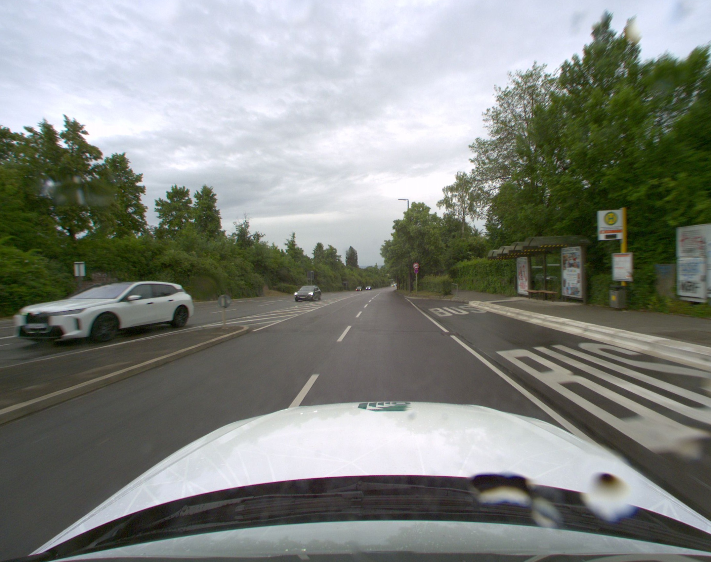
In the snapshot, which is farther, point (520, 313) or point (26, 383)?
point (520, 313)

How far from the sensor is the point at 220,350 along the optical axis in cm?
751

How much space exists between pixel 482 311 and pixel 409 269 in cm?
2449

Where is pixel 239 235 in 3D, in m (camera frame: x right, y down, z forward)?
(-16.36, -6.47, 47.39)

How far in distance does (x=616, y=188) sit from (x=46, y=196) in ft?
105

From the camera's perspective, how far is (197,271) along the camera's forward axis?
3111cm

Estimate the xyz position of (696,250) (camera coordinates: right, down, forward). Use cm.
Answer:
(897, -78, 772)

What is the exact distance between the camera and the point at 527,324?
936 centimetres

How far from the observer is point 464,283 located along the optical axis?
30.8m

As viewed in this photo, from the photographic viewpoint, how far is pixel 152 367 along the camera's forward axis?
243 inches

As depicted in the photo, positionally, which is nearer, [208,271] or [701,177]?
[701,177]

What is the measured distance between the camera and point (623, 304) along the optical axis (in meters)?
9.55

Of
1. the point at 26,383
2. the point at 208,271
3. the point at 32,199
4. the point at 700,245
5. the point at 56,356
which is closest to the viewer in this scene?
the point at 26,383

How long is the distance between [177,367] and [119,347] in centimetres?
246

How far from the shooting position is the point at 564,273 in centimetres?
1299

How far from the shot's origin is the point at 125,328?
10.0 metres

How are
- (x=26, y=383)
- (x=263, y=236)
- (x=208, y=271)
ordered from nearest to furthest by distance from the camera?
(x=26, y=383) < (x=208, y=271) < (x=263, y=236)

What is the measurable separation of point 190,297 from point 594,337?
13.5 m

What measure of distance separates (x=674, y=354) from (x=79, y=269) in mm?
25682

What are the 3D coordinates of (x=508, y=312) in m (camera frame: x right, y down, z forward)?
(6.16, 1.24, 12.40)

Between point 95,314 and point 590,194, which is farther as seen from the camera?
point 590,194

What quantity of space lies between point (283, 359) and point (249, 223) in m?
45.8

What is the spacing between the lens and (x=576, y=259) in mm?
12106
